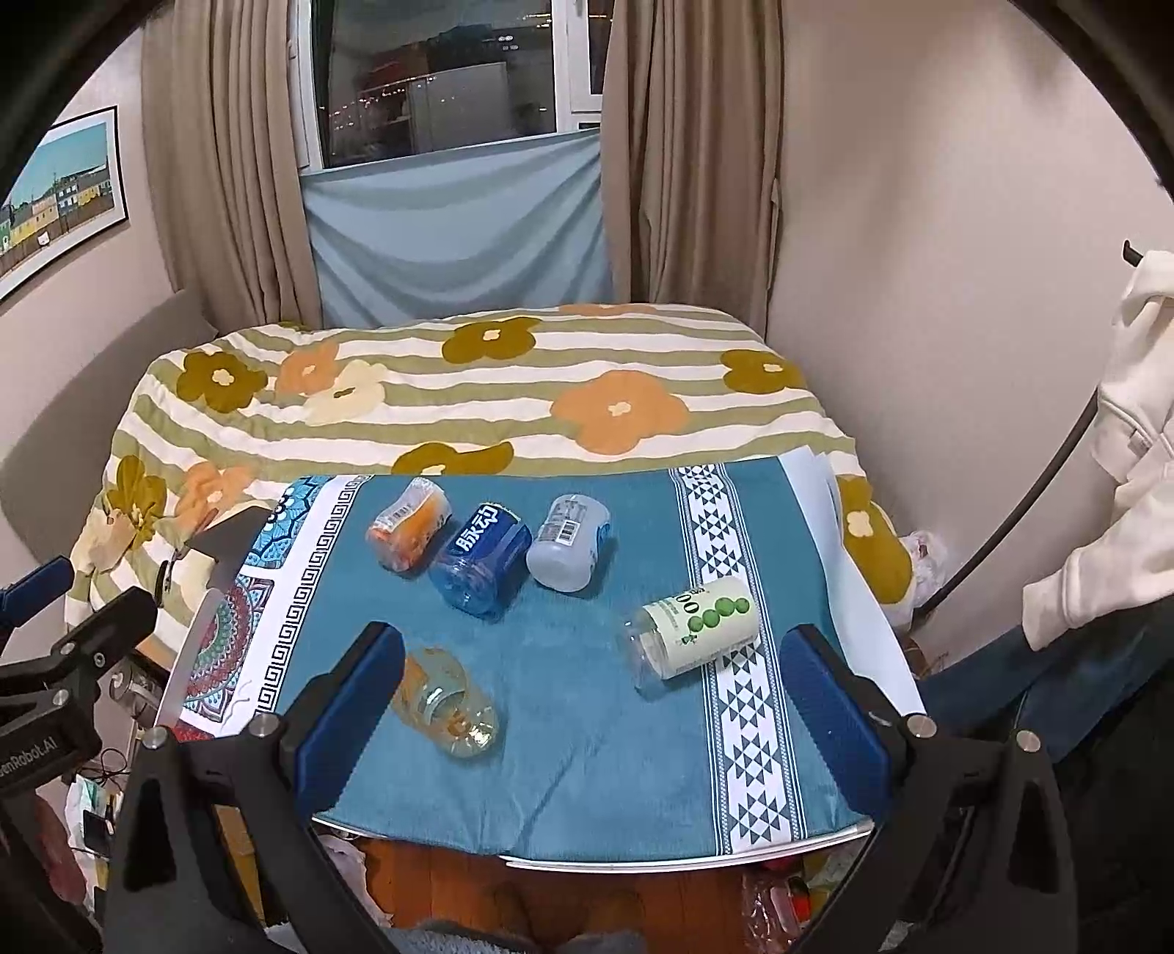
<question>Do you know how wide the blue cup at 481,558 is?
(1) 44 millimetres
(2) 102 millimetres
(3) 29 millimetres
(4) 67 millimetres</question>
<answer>4</answer>
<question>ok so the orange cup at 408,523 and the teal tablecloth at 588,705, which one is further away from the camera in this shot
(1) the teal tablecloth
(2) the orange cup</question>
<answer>2</answer>
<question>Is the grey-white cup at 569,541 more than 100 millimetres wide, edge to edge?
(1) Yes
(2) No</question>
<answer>2</answer>
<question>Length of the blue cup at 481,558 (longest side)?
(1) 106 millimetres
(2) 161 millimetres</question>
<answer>1</answer>
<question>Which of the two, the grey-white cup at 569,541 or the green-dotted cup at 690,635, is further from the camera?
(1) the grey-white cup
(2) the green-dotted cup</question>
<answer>1</answer>
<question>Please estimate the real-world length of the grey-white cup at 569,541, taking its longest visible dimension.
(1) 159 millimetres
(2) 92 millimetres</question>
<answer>2</answer>
